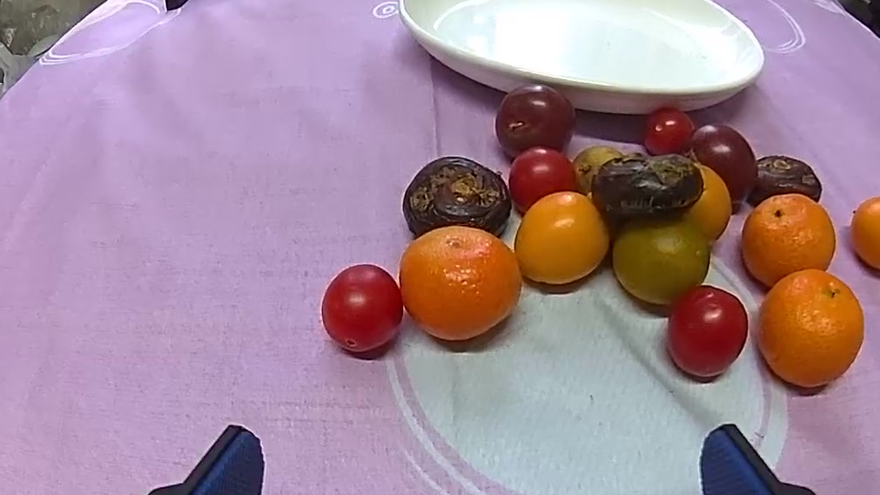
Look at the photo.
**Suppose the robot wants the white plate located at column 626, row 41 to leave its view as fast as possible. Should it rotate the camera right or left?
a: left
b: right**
a

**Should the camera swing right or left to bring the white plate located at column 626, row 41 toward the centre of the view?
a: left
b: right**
b

